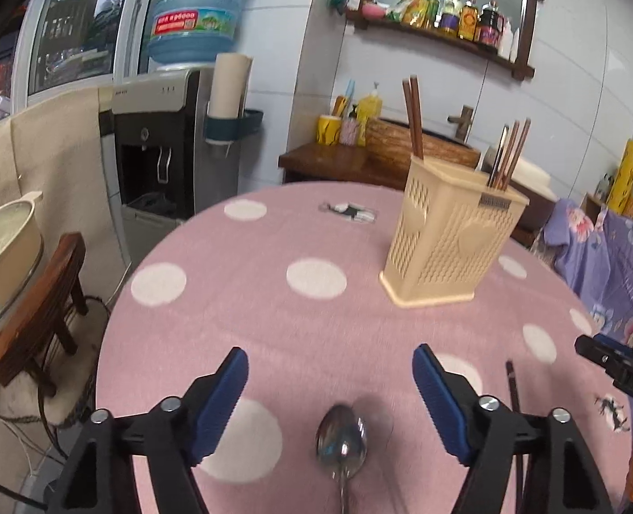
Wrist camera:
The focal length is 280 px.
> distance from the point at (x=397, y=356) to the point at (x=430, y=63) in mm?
about 1104mm
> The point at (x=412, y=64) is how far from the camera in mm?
about 838mm
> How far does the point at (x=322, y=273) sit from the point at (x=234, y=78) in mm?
about 512mm
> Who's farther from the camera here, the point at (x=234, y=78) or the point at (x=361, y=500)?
the point at (x=234, y=78)
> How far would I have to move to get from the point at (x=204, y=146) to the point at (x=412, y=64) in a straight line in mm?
about 840mm
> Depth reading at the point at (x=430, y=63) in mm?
about 815mm
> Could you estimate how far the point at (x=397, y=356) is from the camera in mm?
about 236mm
